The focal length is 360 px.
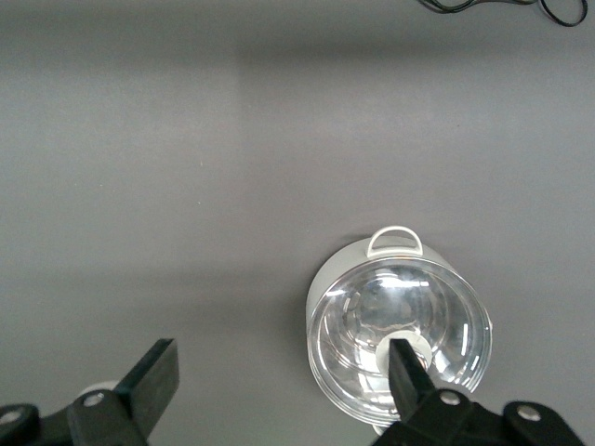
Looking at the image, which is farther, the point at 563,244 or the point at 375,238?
the point at 563,244

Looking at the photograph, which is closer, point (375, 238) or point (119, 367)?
point (375, 238)

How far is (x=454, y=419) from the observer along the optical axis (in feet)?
0.314

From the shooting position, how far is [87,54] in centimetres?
55.0

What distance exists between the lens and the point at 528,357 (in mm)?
605

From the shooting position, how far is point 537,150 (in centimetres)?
55.1

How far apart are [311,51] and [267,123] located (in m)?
0.126

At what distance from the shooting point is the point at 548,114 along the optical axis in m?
0.542

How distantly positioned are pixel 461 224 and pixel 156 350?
0.537m

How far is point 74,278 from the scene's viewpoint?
0.607 metres

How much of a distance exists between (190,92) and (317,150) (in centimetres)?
21.7

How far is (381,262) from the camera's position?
18.07 inches

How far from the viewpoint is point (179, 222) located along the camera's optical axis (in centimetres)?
58.6

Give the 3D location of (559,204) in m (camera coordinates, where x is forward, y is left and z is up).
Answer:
(0.563, -0.409, 0.031)

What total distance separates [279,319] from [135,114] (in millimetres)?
403

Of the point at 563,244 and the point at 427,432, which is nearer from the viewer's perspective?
the point at 427,432

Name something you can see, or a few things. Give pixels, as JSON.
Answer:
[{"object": "grey pot", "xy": [398, 334]}]

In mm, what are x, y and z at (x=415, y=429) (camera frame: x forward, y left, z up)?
(87, -28, -50)
